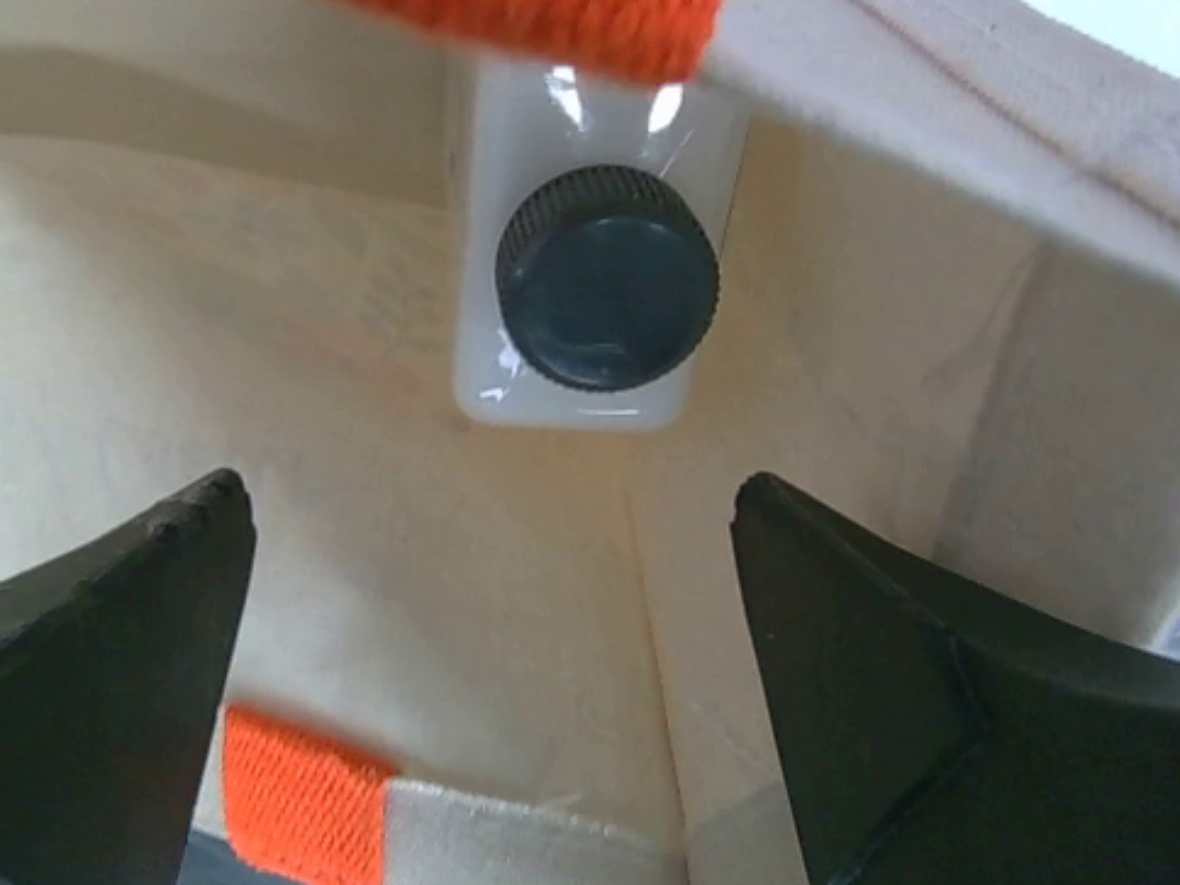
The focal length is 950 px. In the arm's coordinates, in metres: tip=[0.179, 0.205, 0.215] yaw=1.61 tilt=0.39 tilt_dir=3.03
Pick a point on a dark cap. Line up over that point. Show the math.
Dark cap: at (603, 279)
Where the gripper would land: (486, 402)
Offset right in the picture ≈ 0.017 m
Offset up in the picture ≈ 0.031 m
Picture right, in the arm's axes = (cos(yaw), sin(yaw)) = (cos(1.61), sin(1.61)) = (-0.039, 0.999)
Picture up, in the arm's axes = (-sin(yaw), cos(yaw)) = (-0.999, -0.039)
Move = offset right · picture right + offset up · picture up = 0.017 · (-0.039, 0.999) + 0.031 · (-0.999, -0.039) = (-0.032, 0.016) m
New position = tip + move = (0.179, 0.205) + (-0.032, 0.016) = (0.147, 0.221) m
Length of the move = √((-0.032)² + 0.016²) = 0.036 m
Already lined up (within 0.02 m)? 0.036 ≥ 0.02, so no
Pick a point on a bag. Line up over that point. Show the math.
Bag: at (15, 330)
Where the gripper would land: (486, 402)
Offset right in the picture ≈ -0.109 m
Offset up in the picture ≈ -0.010 m (measured parallel to the ground, though from here the point appears above the landing spot)
Picture right, in the arm's axes = (cos(yaw), sin(yaw)) = (cos(1.61), sin(1.61)) = (-0.039, 0.999)
Picture up, in the arm's axes = (-sin(yaw), cos(yaw)) = (-0.999, -0.039)
Move = offset right · picture right + offset up · picture up = -0.109 · (-0.039, 0.999) + (-0.010) · (-0.999, -0.039) = (0.014, -0.109) m
New position = tip + move = (0.179, 0.205) + (0.014, -0.109) = (0.193, 0.096) m
Length of the move = √(0.014² + (-0.109)²) = 0.110 m
Already lined up (within 0.02 m)? 0.110 ≥ 0.02, so no
